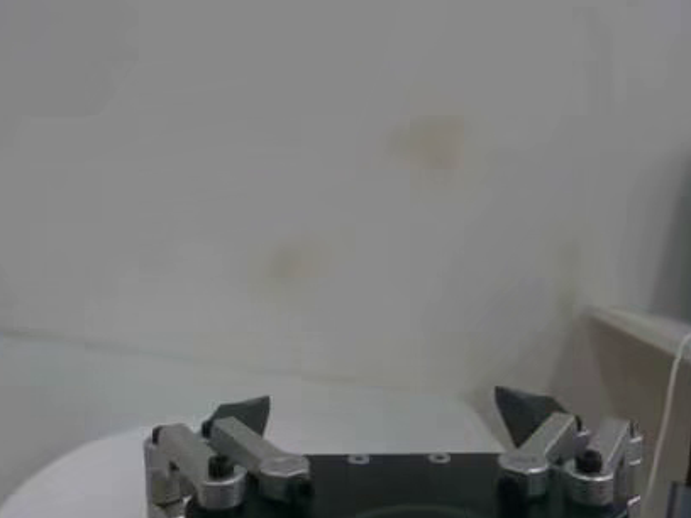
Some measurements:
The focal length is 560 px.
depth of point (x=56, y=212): 0.678 m
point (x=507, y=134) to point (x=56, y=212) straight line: 0.558 m
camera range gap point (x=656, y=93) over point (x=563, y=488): 0.562 m
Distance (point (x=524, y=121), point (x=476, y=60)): 0.096 m
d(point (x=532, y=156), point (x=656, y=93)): 0.183 m
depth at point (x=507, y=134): 0.705 m
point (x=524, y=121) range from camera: 0.704 m
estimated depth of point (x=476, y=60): 0.691 m
